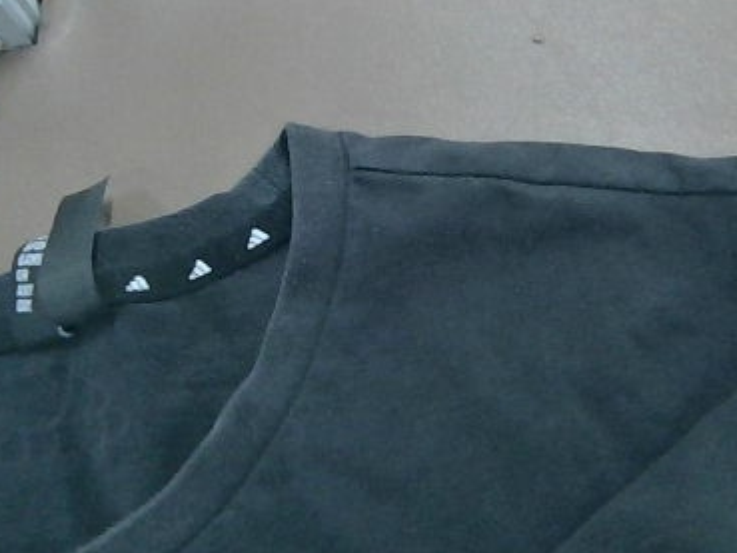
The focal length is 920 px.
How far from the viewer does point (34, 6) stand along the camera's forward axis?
11.97 inches

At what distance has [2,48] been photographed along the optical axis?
0.307 metres

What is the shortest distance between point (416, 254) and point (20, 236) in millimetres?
124

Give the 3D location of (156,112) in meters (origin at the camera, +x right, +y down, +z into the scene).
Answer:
(-0.068, -0.052, 0.295)

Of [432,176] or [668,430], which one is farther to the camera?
[432,176]

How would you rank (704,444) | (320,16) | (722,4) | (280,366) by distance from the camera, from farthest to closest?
(320,16) > (722,4) > (280,366) > (704,444)

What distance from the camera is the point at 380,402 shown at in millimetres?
246

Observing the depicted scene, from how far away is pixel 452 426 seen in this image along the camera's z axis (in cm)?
24.2

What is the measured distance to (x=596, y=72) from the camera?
0.277 m

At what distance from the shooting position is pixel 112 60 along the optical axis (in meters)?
0.304

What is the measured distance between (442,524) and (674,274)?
0.298ft

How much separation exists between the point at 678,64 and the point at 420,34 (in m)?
0.079

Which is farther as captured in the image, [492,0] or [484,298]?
[492,0]

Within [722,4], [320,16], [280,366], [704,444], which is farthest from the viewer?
[320,16]

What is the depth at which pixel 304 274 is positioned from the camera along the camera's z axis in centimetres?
25.8

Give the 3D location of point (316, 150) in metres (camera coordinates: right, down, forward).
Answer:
(-0.015, -0.036, 0.265)

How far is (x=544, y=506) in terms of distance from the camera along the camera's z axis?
23.1 centimetres

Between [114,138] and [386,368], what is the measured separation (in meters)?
0.118

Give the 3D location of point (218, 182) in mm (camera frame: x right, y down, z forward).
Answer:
(-46, -29, 282)

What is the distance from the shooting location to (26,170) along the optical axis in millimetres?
294

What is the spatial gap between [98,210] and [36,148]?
0.043m

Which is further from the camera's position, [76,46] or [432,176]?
[76,46]
